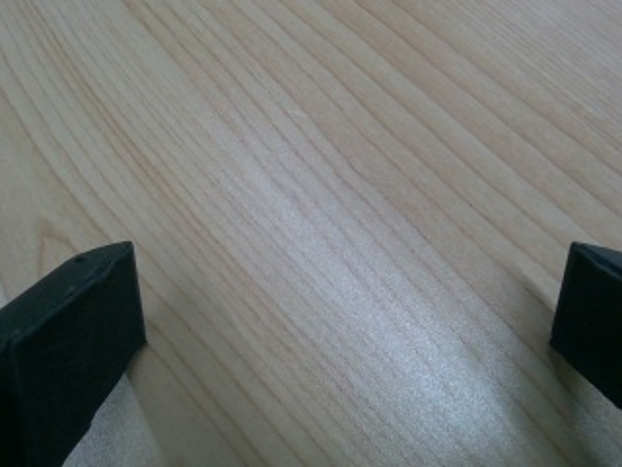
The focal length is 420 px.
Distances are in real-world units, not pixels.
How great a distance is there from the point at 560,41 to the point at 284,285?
123 millimetres

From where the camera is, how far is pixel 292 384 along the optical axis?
0.091 meters

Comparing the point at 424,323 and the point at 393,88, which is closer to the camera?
the point at 424,323

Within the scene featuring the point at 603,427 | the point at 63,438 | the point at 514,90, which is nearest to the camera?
the point at 63,438

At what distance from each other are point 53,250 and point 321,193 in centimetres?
7.0

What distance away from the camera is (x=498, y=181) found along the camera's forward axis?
0.115 metres

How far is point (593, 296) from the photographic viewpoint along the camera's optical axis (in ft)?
0.245

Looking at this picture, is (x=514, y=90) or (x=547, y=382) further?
(x=514, y=90)

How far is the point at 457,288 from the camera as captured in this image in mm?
101

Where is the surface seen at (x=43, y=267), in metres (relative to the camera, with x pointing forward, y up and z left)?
(0.103, -0.008, 0.066)

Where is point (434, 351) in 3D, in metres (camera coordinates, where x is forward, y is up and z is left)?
(0.095, -0.026, -0.028)

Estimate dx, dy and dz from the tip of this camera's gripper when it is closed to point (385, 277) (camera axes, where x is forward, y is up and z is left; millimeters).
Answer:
(-10, -4, -10)

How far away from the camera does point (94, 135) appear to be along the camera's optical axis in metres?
0.121

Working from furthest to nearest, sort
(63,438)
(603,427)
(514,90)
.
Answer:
(514,90)
(603,427)
(63,438)

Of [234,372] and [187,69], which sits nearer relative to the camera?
[234,372]

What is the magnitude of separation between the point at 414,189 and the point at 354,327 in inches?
1.63

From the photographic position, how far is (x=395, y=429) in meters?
0.088

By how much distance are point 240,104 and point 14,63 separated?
0.076 meters

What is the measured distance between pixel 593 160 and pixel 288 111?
88mm

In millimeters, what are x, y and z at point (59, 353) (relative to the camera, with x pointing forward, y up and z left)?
(60, -17, 36)

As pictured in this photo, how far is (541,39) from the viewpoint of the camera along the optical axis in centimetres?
14.0

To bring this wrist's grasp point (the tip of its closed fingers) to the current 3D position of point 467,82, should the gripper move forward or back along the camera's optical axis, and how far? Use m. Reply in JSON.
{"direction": "forward", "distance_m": 0.018}

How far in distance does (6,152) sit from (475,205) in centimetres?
13.1

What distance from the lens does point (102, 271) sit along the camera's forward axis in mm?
70

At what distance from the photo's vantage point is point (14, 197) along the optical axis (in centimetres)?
11.2

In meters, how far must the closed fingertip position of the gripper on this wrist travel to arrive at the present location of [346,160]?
0.027

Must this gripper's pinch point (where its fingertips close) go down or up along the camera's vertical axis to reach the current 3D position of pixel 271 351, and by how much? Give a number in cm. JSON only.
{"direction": "down", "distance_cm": 2.0}
